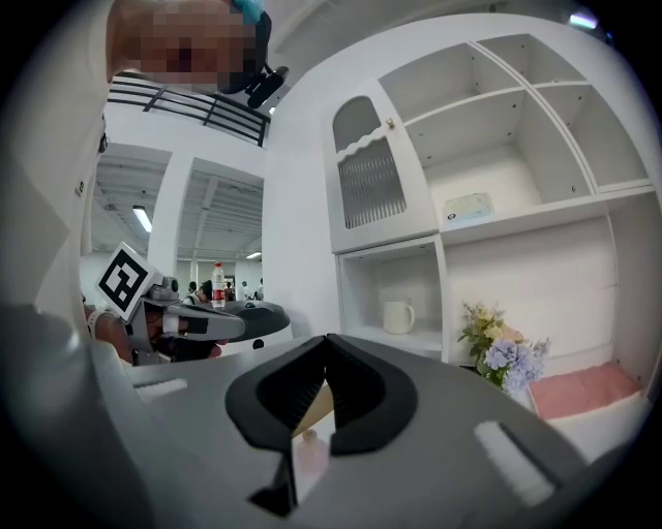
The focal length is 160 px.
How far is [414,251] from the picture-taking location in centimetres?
43.5

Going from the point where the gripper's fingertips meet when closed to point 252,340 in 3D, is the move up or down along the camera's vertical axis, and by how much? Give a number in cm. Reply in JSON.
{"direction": "down", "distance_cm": 29.5}

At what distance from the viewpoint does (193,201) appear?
205.7 cm

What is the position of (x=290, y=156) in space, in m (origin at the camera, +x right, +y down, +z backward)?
(-0.365, -0.968, -1.253)

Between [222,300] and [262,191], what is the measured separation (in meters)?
1.809

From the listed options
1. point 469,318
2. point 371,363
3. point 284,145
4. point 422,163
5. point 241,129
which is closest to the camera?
point 371,363

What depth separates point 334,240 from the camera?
1.590 ft

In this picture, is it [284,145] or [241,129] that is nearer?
[284,145]

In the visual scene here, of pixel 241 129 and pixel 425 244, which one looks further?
pixel 241 129

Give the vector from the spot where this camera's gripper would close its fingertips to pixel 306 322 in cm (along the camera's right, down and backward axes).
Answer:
(-14.5, 34.6, -86.9)

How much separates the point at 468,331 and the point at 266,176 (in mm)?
2079

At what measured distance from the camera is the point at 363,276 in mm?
554

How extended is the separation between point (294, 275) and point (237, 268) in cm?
498.4

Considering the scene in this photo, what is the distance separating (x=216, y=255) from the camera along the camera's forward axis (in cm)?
475.5

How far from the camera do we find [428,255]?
519 millimetres

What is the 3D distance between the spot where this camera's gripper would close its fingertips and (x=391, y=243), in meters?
0.336

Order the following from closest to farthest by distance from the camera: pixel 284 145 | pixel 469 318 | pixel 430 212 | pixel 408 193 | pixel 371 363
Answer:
pixel 371 363, pixel 430 212, pixel 408 193, pixel 469 318, pixel 284 145

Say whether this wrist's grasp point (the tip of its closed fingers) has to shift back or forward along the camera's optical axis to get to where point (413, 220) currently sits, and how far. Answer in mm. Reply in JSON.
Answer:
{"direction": "forward", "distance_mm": 223}

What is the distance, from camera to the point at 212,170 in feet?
4.392

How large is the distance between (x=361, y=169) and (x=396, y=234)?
235 mm

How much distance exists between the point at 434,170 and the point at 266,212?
4.836 feet

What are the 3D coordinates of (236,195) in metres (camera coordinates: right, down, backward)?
(-1.505, -1.065, -2.189)

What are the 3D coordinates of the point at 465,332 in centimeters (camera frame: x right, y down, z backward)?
(42.0, 21.7, -36.8)

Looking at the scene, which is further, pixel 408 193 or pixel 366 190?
pixel 366 190

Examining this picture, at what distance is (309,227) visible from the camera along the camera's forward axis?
99.3 centimetres

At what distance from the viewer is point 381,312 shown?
0.616m

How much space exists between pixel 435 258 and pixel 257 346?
81.7 cm
